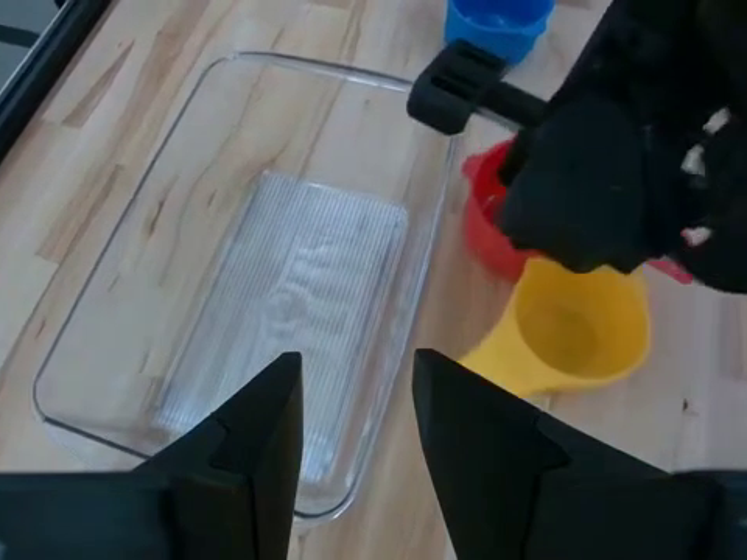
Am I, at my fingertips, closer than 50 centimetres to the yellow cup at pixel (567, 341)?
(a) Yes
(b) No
(a) Yes
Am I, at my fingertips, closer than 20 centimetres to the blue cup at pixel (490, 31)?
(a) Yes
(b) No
(b) No
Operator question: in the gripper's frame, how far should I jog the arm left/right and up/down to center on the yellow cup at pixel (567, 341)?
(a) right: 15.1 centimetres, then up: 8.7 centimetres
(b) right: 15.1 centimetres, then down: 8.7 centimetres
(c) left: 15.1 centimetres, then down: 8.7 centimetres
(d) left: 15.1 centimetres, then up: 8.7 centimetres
(b) right: 15.1 centimetres, then down: 8.7 centimetres
